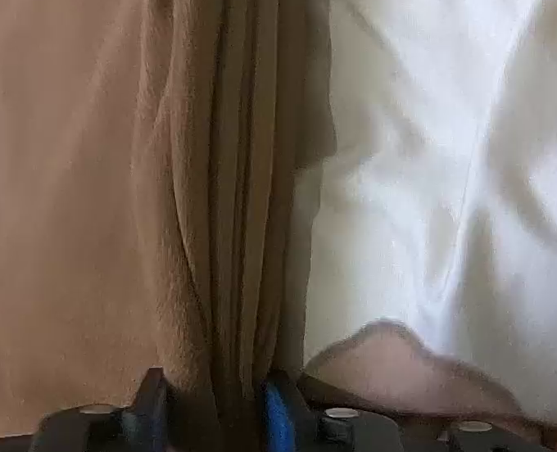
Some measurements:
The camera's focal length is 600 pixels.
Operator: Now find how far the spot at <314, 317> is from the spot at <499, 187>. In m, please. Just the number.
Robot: 0.060
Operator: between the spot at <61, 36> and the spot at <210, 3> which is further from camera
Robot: spot at <61, 36>
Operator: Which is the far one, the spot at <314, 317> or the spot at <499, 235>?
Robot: spot at <314, 317>
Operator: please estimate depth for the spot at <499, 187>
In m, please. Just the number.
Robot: 0.132
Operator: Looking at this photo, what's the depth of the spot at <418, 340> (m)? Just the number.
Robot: 0.144
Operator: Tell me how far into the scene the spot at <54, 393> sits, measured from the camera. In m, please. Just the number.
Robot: 0.184
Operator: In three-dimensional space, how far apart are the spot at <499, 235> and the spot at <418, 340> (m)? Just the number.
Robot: 0.032
